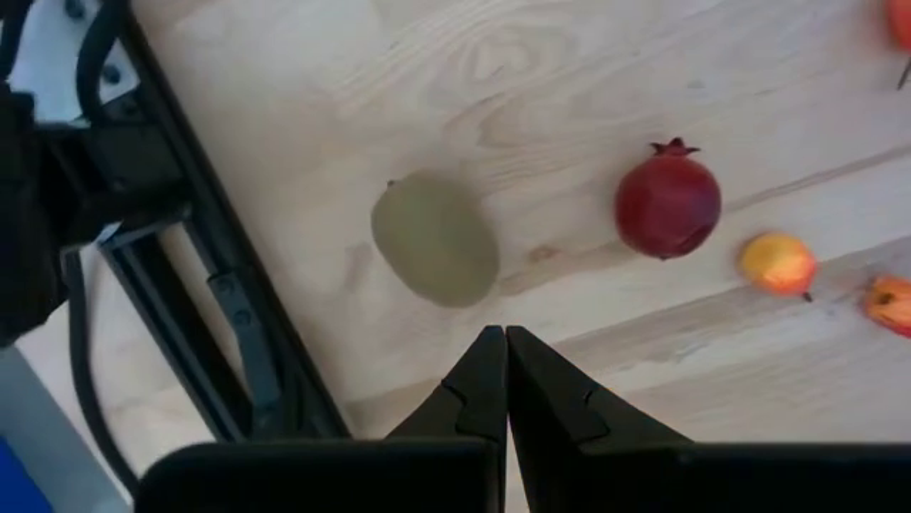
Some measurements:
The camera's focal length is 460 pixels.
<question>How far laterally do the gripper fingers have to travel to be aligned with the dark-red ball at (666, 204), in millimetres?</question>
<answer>That's 77 millimetres right.</answer>
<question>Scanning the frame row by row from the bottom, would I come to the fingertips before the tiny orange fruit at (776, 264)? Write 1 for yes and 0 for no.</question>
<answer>1.</answer>
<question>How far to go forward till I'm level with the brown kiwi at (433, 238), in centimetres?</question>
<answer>Approximately 9.9 centimetres.</answer>
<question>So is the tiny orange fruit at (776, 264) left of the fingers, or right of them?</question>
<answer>It's right for the tiny orange fruit at (776, 264).</answer>
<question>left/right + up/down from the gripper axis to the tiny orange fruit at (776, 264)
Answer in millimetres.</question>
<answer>You'd move 143 millimetres right and 21 millimetres down.</answer>
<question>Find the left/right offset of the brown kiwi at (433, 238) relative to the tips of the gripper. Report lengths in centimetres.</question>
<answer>2.2 centimetres left, roughly.</answer>
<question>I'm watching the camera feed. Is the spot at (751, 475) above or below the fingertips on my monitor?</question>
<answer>In the picture, the spot at (751, 475) is below the fingertips.</answer>
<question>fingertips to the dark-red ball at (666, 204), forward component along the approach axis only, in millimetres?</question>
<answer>Estimated 94 millimetres.</answer>
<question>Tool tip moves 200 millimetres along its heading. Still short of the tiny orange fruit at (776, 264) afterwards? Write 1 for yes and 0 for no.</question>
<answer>0</answer>
